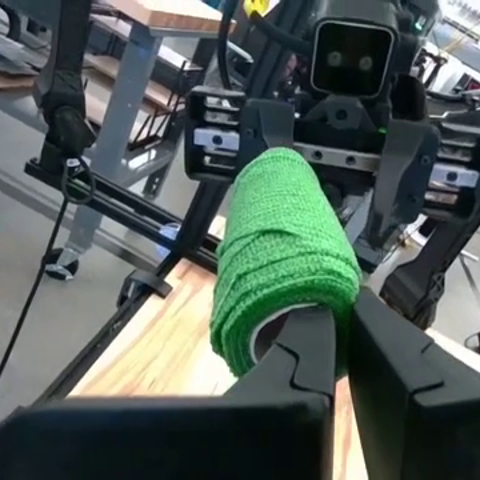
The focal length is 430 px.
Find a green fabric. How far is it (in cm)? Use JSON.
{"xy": [288, 266], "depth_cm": 9.7}
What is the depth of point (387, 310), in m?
0.088
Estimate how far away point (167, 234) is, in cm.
67.9
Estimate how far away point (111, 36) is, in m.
1.603
